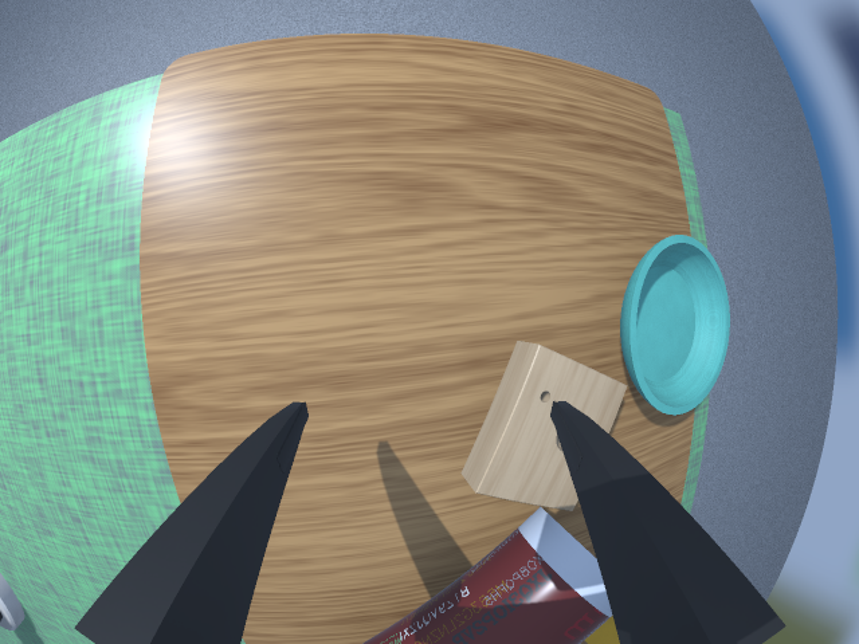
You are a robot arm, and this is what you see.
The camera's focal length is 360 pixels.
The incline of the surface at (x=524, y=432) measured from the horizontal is 0°.
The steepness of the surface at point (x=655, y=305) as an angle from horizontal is 0°.
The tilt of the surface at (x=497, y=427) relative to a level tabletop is 89°.
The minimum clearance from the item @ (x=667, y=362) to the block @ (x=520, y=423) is 6 mm.
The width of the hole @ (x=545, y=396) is 5 mm.
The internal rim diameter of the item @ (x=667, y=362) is 90 mm.
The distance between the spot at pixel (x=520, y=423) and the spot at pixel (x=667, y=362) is 114 mm.
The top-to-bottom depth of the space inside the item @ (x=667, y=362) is 19 mm.
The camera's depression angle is 77°.
